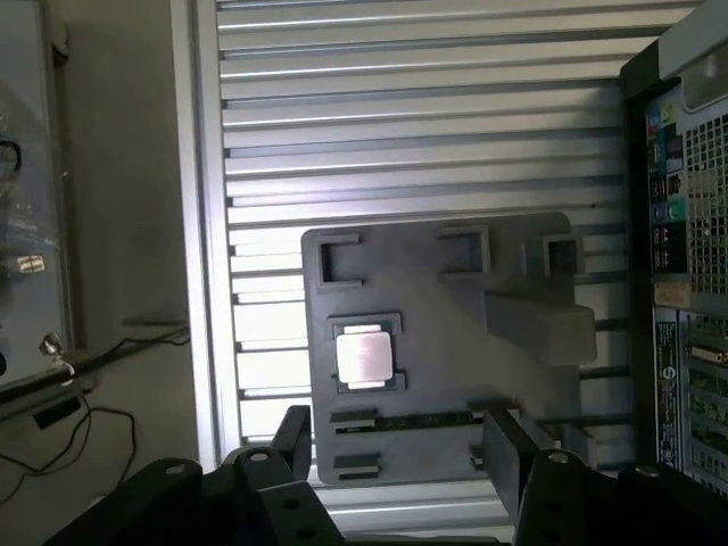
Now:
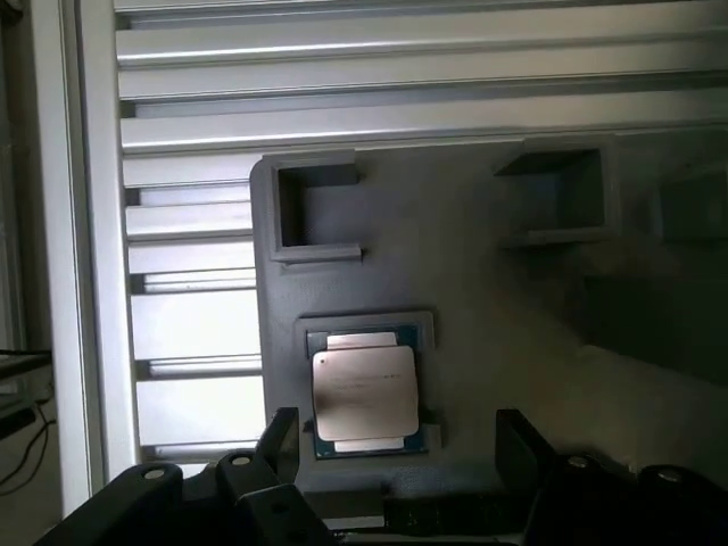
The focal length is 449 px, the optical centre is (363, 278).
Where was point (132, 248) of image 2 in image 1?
[234, 279]
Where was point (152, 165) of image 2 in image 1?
[245, 233]
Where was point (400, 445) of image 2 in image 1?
[383, 384]
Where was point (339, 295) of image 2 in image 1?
[350, 304]
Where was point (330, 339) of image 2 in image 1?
[345, 328]
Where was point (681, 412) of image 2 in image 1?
[538, 367]
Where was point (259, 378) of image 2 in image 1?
[307, 351]
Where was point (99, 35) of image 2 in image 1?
[215, 161]
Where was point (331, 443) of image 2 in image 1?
[346, 383]
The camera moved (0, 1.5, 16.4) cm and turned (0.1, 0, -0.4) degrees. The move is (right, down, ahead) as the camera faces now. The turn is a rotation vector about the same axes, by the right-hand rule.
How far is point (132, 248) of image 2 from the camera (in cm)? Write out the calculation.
Match in image 1: (234, 279)
Lens distortion: small
Corrected for the turn = (234, 279) rotated by (-0.1, 0, 0.4) degrees = (234, 279)
Shift in x = 234 - 132 = 102 px
Pixels from centre = 234 - 363 = -129 px
Depth = (focal length × move right - pixels from centre × move ahead) / shift = (449 × 0 - (-129) × 16.4) / 102 = (0 - (-2115.6)) / 102 = 2115.6 / 102 = 20.7 cm
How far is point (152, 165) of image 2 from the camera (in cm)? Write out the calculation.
Match in image 1: (245, 233)
Lens distortion: small
Corrected for the turn = (245, 233) rotated by (-0.1, 0, 0.4) degrees = (245, 233)
Shift in x = 245 - 152 = 93 px
Pixels from centre = 245 - 363 = -118 px
Depth = (focal length × move right - pixels from centre × move ahead) / shift = (449 × 0 - (-118) × 16.4) / 93 = (0 - (-1935.2)) / 93 = 1935.2 / 93 = 20.8 cm
